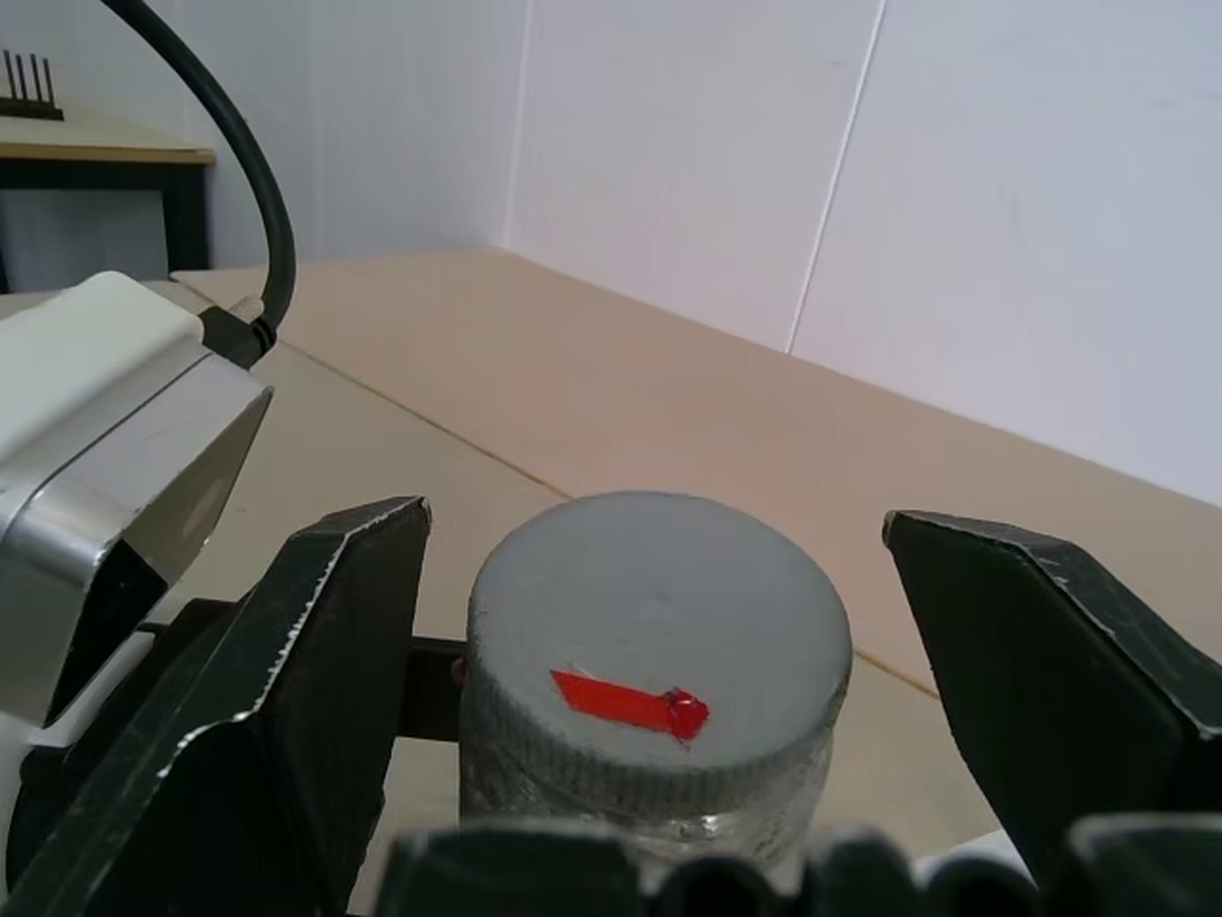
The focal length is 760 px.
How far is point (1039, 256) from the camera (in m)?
0.62
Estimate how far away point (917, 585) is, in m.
0.10
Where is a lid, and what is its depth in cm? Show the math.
Position in the image: (659, 612)
Edges: (468, 639), (849, 666)
Apparent span = sqrt((849 - 468)**2 + (666 - 639)**2) = 382 px
Actual span ~ 4.1 cm
Distance = focal length * actual span / apparent span = 760 * 4.1 / 382 = 8.2 cm
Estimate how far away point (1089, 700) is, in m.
0.07
